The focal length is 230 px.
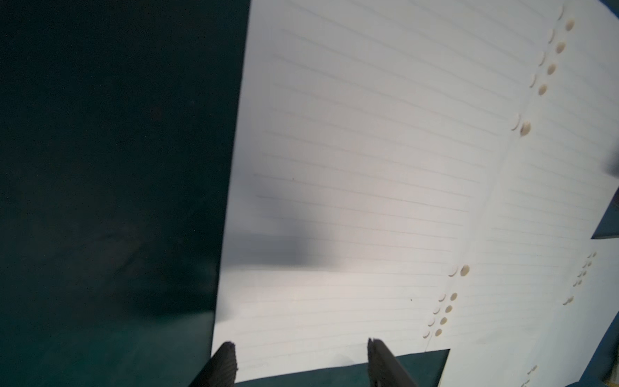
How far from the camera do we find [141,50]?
7.3 centimetres

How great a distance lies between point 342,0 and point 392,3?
0.070 feet

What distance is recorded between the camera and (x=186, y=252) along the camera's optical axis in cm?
9.5

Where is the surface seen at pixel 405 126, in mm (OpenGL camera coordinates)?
(45, 29, -113)

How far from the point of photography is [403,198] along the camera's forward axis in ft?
0.41

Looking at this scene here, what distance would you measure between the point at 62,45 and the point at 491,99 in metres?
0.17

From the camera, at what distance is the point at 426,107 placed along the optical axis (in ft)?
0.37

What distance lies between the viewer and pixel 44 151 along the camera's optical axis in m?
0.07

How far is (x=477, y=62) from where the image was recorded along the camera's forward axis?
0.379 ft

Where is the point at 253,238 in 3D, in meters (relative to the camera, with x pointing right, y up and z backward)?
(-0.025, -0.019, -0.104)

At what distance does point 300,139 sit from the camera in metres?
0.10

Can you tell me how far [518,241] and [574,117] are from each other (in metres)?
0.08

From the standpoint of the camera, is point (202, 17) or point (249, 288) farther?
point (249, 288)

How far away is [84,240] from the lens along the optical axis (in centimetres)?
8.1

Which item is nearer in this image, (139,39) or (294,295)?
(139,39)

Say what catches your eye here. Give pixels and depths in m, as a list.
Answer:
- page [371, 165]: 0.113 m

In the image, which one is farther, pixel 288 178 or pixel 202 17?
pixel 288 178

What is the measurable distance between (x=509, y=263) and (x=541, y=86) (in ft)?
0.37
